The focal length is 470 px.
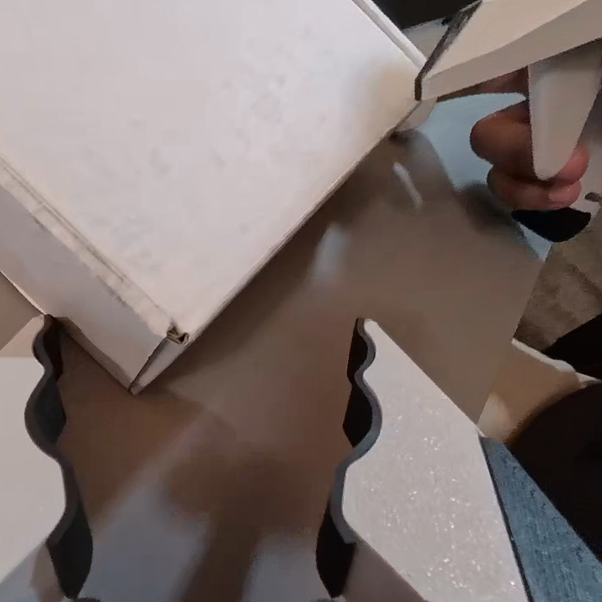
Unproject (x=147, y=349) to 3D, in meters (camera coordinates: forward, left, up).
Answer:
(0.109, 0.038, -0.012)

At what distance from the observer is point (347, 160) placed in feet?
0.505

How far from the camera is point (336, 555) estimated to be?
72 mm

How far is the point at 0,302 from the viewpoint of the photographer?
0.438 ft

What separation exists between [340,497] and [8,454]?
5.9 centimetres

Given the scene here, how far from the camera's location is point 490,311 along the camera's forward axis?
0.247 m

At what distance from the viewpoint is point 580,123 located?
0.183 m

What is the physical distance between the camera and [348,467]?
8.2cm

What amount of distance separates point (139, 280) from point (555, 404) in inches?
12.86

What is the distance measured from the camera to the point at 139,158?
0.379 ft

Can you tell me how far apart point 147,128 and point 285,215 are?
4.2 cm

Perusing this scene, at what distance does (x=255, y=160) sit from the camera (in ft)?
0.442

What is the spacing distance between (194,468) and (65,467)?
0.252ft

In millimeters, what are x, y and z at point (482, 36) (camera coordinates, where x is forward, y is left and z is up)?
(140, -44, 66)

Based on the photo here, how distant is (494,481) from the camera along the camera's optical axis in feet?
0.273

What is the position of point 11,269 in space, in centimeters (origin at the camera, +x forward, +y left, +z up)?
(12.6, 8.5, 1.0)

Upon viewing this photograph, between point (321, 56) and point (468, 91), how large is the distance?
0.095 metres
